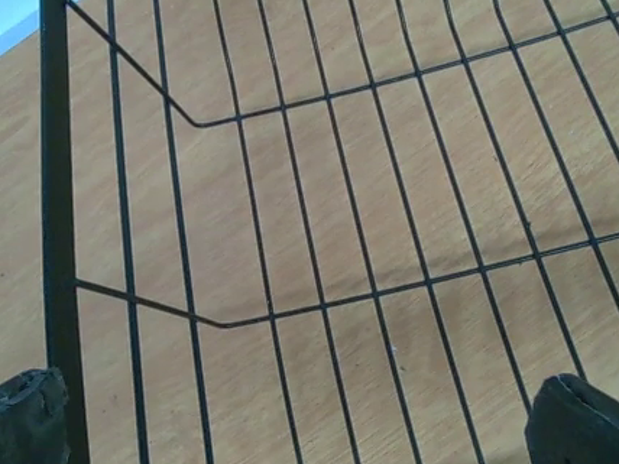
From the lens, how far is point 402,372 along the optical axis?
0.287 m

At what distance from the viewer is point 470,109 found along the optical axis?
1.054 ft

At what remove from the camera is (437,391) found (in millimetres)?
282

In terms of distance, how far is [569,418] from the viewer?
83 millimetres

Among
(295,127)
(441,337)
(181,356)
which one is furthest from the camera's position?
(295,127)

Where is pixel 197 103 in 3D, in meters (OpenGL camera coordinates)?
(-0.072, 0.083, -0.360)

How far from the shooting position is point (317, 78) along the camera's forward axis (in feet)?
1.139

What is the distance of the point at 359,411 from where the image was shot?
286 mm

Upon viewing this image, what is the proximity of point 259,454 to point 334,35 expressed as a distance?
9.81 inches

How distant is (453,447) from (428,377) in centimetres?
3.3

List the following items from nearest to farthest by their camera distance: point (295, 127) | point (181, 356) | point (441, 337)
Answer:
1. point (441, 337)
2. point (181, 356)
3. point (295, 127)

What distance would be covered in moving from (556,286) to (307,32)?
21.2cm

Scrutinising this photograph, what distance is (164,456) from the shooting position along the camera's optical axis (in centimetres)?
29.8

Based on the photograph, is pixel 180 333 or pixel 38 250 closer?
pixel 180 333

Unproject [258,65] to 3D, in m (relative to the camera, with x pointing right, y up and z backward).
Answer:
(-0.033, 0.107, -0.359)

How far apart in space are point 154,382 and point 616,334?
0.774 ft

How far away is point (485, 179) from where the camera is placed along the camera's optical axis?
1.009ft

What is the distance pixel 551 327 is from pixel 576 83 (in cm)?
13.7

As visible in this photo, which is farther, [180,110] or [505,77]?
[180,110]

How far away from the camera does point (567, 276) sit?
0.285m

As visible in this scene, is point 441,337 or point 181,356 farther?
point 181,356

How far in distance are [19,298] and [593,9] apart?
0.384 meters

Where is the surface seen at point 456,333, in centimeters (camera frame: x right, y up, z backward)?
(7.3, -5.0, -28.7)
